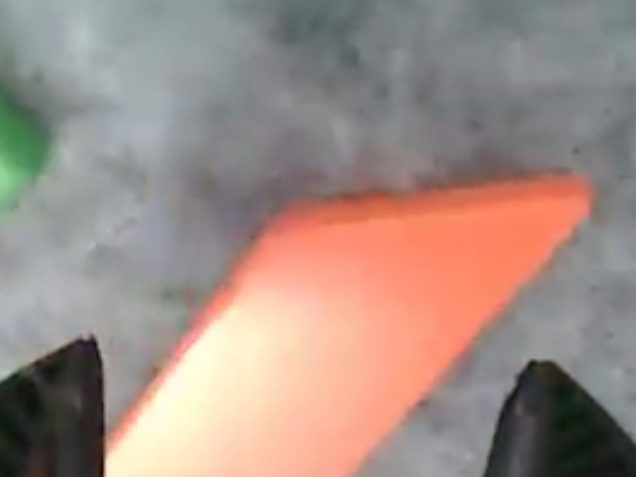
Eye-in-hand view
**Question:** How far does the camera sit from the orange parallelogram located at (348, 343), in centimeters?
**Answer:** Approx. 12.6 centimeters

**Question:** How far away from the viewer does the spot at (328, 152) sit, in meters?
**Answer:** Approx. 0.121 meters

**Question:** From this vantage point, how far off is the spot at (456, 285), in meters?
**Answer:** Approx. 0.122 meters

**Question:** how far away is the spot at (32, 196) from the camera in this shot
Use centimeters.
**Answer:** Approx. 12.2 centimeters

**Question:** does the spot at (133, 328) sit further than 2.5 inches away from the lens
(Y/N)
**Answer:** Y

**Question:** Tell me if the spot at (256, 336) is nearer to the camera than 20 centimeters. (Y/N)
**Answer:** Y

